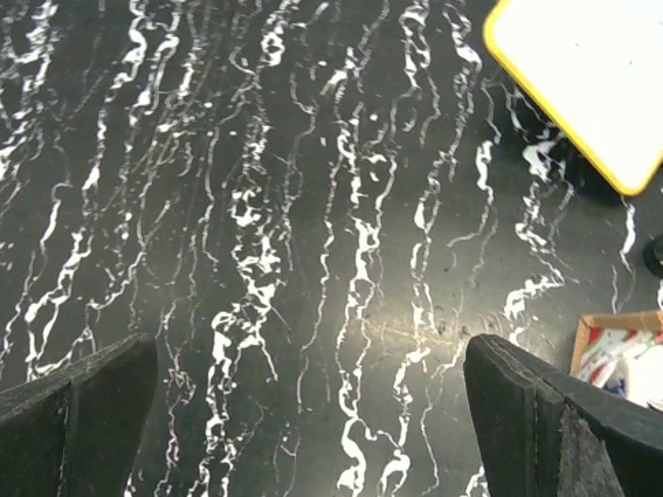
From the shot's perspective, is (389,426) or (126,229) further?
(126,229)

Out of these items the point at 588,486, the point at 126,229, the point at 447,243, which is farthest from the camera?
the point at 126,229

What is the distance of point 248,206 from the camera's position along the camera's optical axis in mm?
576

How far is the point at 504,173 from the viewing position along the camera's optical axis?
1.774ft

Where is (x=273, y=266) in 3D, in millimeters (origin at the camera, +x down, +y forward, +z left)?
(19, 552, 59)

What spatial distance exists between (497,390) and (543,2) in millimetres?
414

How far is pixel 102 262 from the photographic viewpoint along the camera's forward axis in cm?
58.5

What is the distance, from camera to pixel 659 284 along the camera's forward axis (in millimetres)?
487

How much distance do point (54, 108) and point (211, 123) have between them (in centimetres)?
20.2

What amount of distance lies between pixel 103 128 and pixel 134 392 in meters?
0.574

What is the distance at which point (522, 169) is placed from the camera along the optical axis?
1.768 feet

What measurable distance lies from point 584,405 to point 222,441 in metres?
0.474

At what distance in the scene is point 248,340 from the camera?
534 millimetres

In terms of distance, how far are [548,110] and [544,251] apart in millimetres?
136

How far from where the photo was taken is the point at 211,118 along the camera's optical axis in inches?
24.13

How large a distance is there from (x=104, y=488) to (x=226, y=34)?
613 millimetres

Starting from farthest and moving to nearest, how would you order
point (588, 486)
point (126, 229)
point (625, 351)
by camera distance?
point (126, 229) → point (625, 351) → point (588, 486)

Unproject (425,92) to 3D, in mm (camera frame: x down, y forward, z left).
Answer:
(-165, 580, -99)

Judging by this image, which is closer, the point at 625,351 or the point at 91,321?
the point at 625,351

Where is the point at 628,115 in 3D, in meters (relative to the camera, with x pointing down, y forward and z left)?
(-0.117, 0.474, -0.261)

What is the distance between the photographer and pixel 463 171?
54.8cm

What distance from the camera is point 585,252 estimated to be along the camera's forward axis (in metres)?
0.506

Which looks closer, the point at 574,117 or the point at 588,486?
the point at 588,486
